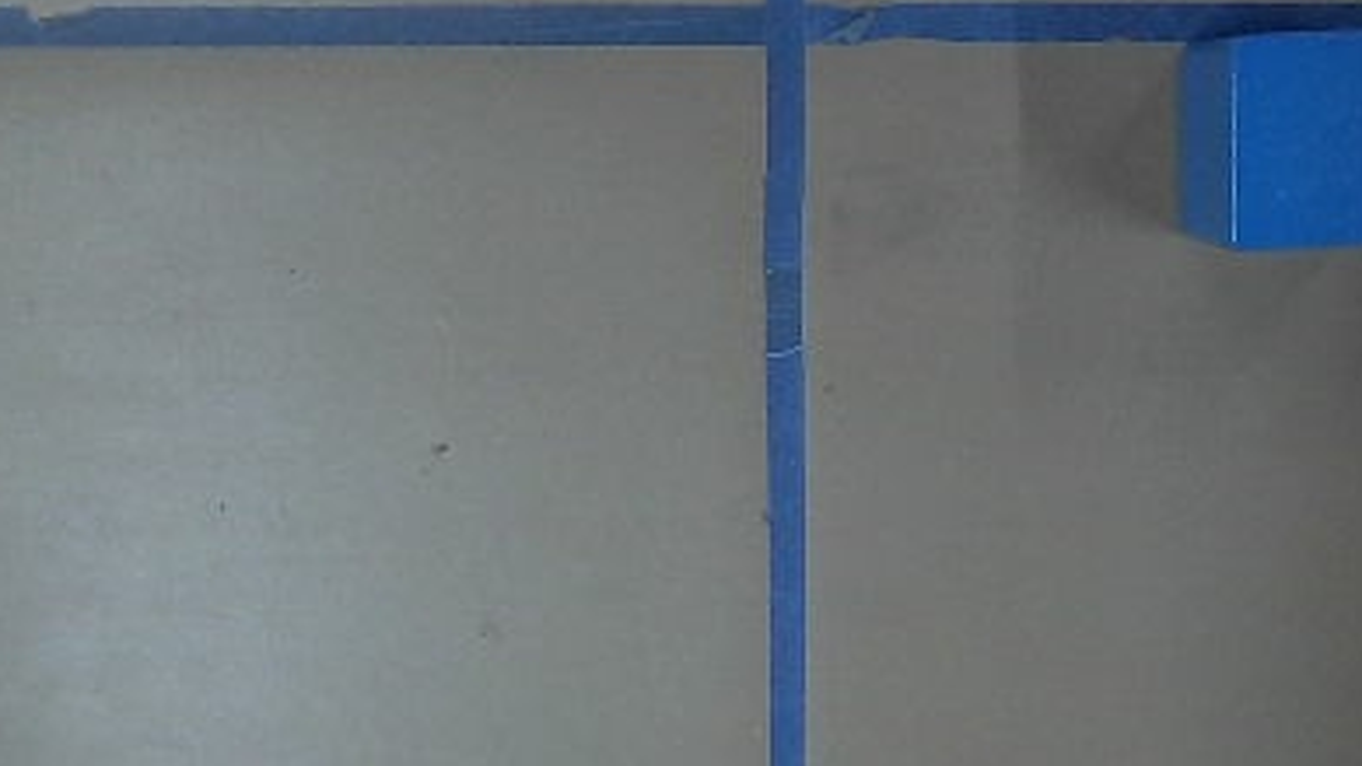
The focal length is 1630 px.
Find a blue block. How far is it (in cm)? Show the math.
Location: (1307, 127)
Opposite edges: (1309, 33), (1309, 246)
Size in the image = 246 - 33 = 213 px
True size ≈ 4.9 cm
Depth = focal length × true size / size in the image = 1630 × 4.9 / 213 = 37.5 cm
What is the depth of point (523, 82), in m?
0.42
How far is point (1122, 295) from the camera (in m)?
0.44
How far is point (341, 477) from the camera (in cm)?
44.3
